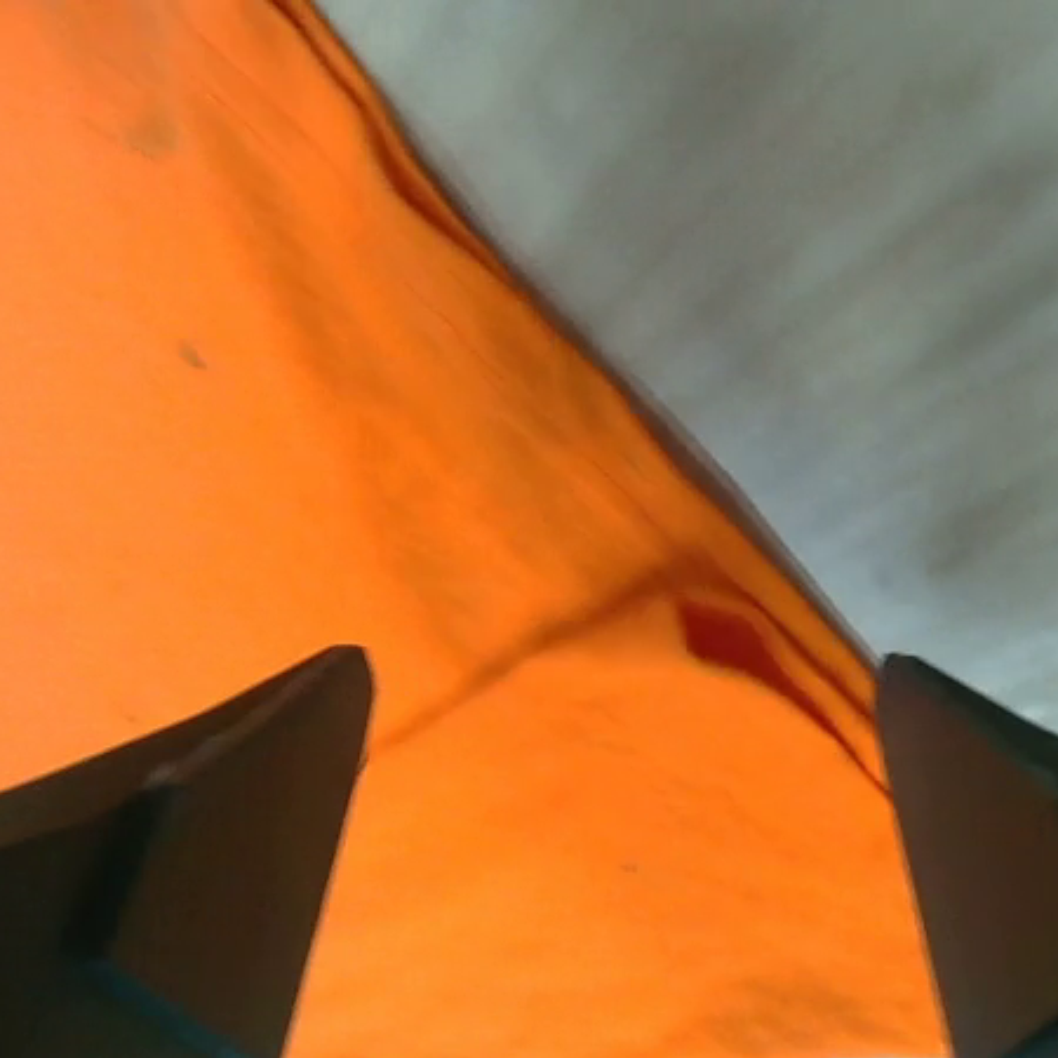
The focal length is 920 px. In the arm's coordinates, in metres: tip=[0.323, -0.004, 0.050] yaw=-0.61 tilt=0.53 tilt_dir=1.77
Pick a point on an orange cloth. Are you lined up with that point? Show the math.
Orange cloth: pixel (224, 412)
Going straight down, the gripper lands at: (689, 577)
Offset right in the picture ≈ -0.110 m
Offset up in the picture ≈ 0.017 m
Picture right, in the arm's axes = (cos(yaw), sin(yaw)) = (cos(-0.61), sin(-0.61)) = (0.820, -0.573)
Picture up, in the arm's axes = (-sin(yaw), cos(yaw)) = (0.573, 0.820)
Move = offset right * picture right + offset up * picture up = -0.110 * (0.820, -0.573) + 0.017 * (0.573, 0.820) = (-0.080, 0.077) m
Goal = tip + move = (0.323, -0.004) + (-0.080, 0.077) = (0.243, 0.073) m
Length of the move = sqrt((-0.080)^2 + 0.077^2) = 0.111 m
Lined up (within 0.02 m)? 0.111 >= 0.02, so no
